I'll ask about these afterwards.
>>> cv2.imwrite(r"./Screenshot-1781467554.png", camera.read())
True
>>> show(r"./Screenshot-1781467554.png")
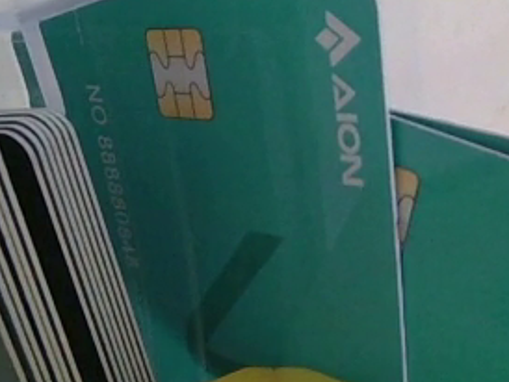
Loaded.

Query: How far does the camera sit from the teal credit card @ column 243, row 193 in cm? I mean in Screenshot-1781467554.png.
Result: 8.2 cm
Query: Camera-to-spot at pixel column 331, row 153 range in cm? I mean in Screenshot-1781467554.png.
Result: 7.5 cm
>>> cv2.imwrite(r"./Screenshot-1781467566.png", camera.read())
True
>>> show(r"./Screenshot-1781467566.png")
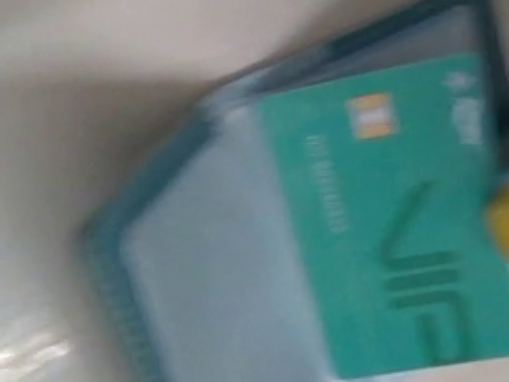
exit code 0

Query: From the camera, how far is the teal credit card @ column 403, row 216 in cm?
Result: 18.5 cm
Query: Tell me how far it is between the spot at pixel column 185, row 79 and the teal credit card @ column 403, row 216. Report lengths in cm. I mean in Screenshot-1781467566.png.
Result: 6.4 cm
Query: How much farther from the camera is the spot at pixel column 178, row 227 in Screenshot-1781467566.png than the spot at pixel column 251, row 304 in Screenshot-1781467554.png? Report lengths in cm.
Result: 6.4 cm
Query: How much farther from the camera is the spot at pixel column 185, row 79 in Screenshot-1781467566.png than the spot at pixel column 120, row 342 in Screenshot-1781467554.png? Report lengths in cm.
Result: 9.5 cm
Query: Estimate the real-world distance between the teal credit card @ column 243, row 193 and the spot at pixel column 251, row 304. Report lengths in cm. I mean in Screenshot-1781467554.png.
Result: 1.5 cm
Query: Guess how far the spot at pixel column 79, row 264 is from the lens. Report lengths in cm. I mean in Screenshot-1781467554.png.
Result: 7.5 cm
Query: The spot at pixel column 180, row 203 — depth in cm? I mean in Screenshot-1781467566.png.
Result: 15.5 cm
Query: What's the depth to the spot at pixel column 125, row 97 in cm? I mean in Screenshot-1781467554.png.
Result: 8.4 cm
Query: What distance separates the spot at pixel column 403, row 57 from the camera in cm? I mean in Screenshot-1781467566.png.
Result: 19.8 cm
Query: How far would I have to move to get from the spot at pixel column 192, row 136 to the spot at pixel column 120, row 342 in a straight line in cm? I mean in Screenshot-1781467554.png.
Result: 2.4 cm
